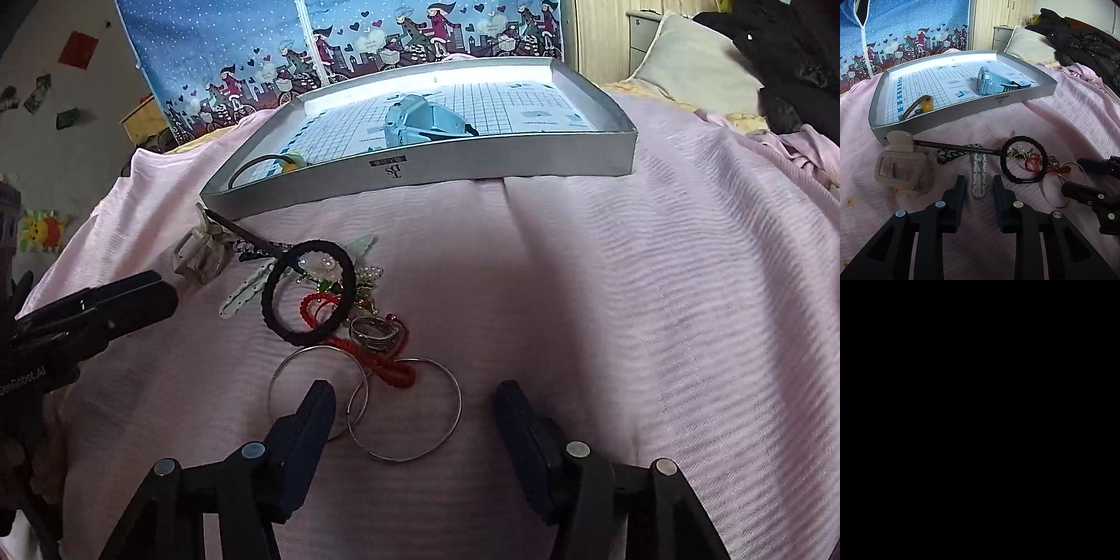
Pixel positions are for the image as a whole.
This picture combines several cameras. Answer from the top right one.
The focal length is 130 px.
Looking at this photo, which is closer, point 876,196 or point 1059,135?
point 876,196

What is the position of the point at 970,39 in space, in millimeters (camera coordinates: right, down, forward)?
(-79, -851, 882)

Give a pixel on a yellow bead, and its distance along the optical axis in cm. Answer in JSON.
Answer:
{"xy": [926, 105], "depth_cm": 17.5}

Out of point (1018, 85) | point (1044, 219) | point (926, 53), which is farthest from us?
point (926, 53)

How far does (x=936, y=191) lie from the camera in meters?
0.114

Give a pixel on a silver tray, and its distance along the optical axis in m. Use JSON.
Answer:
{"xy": [955, 116], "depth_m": 0.169}

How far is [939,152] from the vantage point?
14.0 centimetres

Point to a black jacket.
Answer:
(1095, 58)

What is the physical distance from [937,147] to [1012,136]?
0.094 metres

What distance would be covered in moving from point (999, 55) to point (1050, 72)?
169mm

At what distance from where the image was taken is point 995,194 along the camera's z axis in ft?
0.313

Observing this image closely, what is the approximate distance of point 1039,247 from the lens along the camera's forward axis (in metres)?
0.041

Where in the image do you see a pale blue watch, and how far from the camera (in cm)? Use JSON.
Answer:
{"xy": [988, 80], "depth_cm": 19.3}

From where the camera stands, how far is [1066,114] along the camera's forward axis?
8.14 inches

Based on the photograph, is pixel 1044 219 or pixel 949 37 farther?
pixel 949 37

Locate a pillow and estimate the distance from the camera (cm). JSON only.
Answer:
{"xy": [1028, 45], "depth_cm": 58.8}

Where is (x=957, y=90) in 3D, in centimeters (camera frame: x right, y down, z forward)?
(-4.0, -8.8, 22.3)

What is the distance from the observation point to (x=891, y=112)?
0.182m

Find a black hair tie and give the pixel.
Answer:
[1022, 159]

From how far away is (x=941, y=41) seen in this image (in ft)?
2.382

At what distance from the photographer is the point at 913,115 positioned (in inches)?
7.01

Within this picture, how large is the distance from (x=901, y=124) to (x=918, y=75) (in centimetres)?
19.7

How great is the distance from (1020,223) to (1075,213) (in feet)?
0.302
